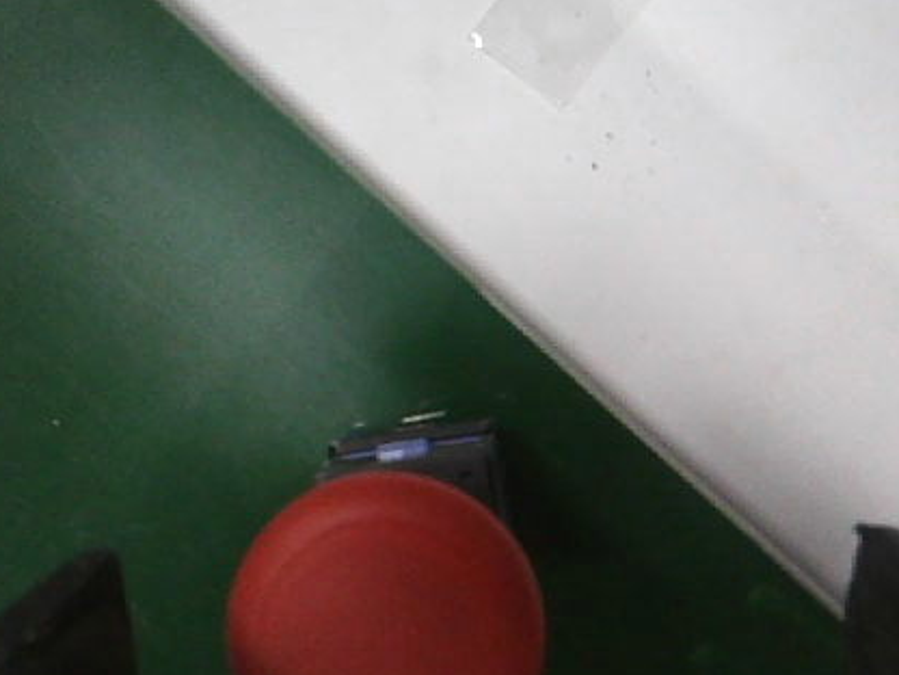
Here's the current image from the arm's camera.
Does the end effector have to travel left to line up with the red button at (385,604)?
Yes.
